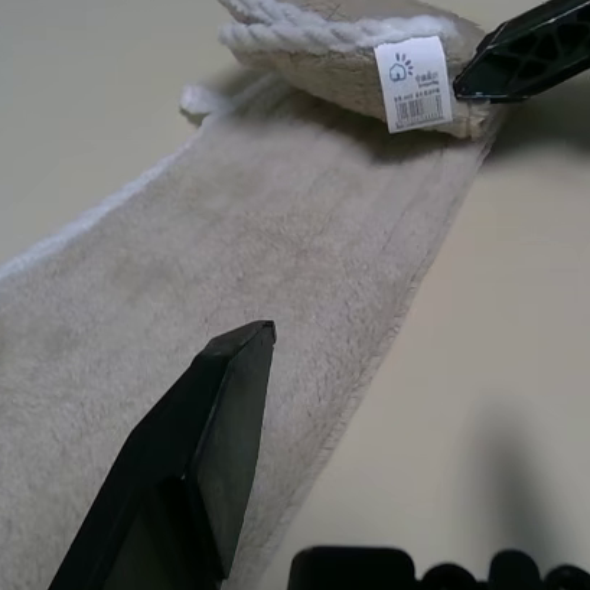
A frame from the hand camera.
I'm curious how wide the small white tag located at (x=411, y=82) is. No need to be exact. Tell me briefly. About 0.03 m, judging by the image.
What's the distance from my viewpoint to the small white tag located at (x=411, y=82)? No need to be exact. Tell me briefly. Roughly 0.23 m.
